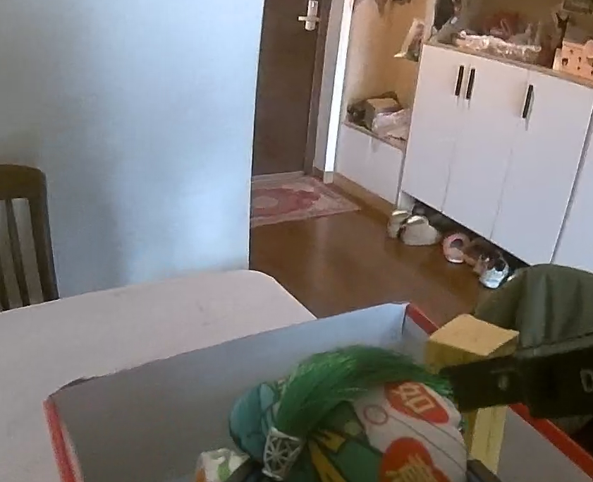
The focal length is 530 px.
**Is the spot at (415, 10) nearer to the camera than the spot at (494, 313), or the other way round? Tell me briefly.**
Should be the spot at (494, 313).

**The spot at (493, 189) is less than 20 feet from camera, true? Write 1 for yes and 0 for no.**
1

**What's the camera's distance to the spot at (63, 58)? Roughly is fine. Tell me briefly.**
Approximately 3 feet.

**How far from the camera would you say the spot at (393, 246) is? Roughly is fine. Tell me briefly.**
It's 8 feet away.

